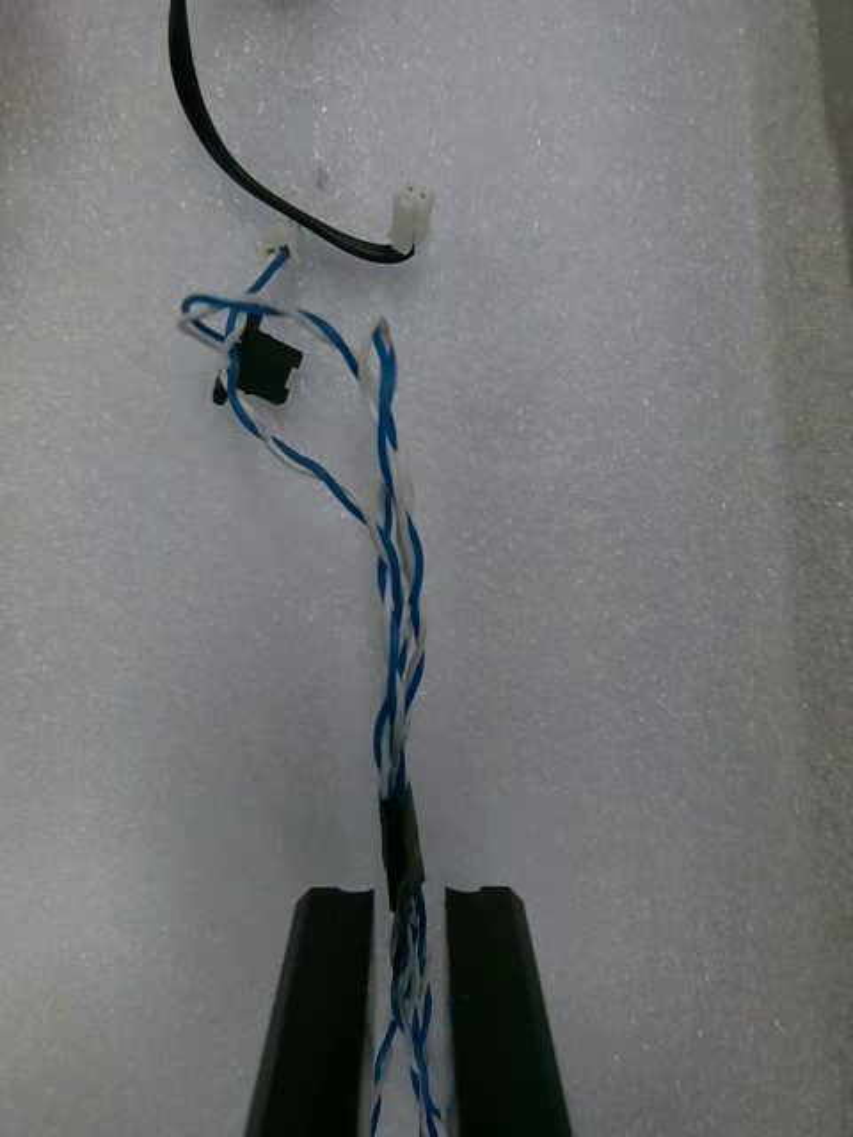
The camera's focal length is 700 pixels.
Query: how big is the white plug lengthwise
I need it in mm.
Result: 10mm
